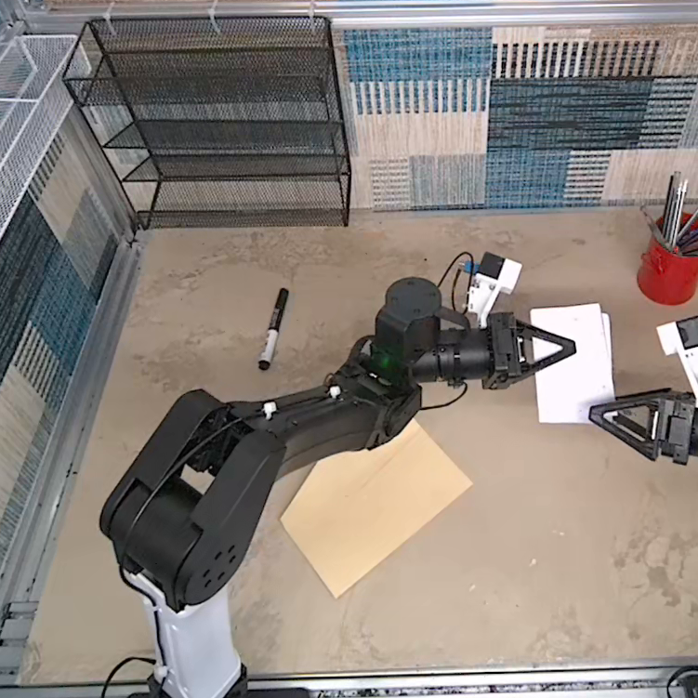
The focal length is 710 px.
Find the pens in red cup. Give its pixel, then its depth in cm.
(689, 230), 106.9 cm
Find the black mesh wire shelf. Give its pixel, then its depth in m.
(199, 114), 1.109 m
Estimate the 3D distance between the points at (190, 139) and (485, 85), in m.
0.478
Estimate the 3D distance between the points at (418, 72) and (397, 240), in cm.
28.6
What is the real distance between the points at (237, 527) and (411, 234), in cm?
76.2
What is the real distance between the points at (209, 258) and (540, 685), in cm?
79.9
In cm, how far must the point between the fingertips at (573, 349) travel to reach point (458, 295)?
14.4
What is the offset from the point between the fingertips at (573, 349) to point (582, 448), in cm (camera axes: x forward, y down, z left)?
16.5, 14.9, -4.3
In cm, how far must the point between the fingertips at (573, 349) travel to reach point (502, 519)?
25.9
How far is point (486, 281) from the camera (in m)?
0.795
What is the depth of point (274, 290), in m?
1.122
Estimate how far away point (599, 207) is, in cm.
126.4
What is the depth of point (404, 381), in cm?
72.1
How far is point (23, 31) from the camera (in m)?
0.930
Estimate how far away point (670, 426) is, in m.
0.690
